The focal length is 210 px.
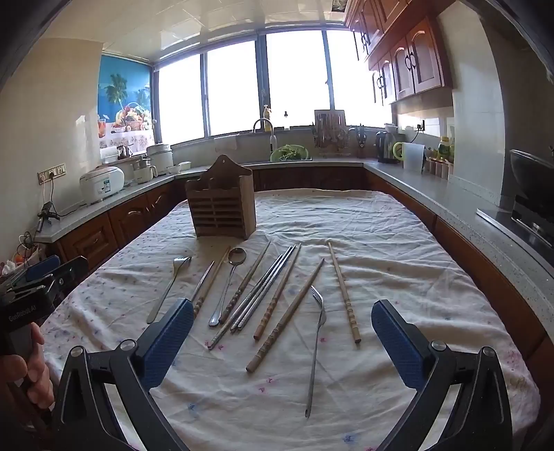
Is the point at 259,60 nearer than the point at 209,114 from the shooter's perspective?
Yes

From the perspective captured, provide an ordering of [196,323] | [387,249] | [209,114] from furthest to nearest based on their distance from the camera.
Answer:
[209,114] > [387,249] > [196,323]

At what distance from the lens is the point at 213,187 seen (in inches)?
17.39

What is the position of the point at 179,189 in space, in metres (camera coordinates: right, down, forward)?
(-0.816, -0.385, 1.545)

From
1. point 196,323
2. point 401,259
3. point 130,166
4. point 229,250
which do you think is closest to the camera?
point 196,323

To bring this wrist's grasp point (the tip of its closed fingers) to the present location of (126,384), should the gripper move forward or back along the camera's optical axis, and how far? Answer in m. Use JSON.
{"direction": "back", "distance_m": 0.089}

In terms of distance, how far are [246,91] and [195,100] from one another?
1.983ft

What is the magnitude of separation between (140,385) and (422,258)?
41.9cm

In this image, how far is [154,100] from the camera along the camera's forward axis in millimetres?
1818

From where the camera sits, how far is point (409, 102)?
1.026 metres

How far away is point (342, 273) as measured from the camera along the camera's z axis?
0.327 metres

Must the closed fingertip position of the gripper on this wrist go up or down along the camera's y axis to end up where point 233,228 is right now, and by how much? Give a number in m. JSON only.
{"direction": "up", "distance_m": 0.059}

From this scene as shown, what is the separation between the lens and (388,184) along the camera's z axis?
865mm

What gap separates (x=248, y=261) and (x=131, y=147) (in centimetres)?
218.0

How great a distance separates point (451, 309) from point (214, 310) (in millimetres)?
332

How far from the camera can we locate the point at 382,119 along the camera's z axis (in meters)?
1.712

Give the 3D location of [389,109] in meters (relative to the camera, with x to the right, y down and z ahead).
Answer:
(1.082, -1.282, 1.653)

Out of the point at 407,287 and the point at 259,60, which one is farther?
the point at 259,60

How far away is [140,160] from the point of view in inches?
54.09

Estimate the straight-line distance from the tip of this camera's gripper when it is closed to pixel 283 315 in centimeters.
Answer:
14.1

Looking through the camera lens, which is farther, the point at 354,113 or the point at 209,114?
the point at 209,114

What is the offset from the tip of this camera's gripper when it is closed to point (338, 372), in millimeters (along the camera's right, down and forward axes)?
(55, 96, 47)

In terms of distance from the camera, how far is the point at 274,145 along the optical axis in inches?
67.48

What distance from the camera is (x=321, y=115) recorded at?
1.523 metres

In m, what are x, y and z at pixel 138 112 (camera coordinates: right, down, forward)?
(-1.565, -1.364, 1.636)

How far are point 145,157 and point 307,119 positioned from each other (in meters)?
1.602

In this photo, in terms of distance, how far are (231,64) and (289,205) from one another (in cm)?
209.7
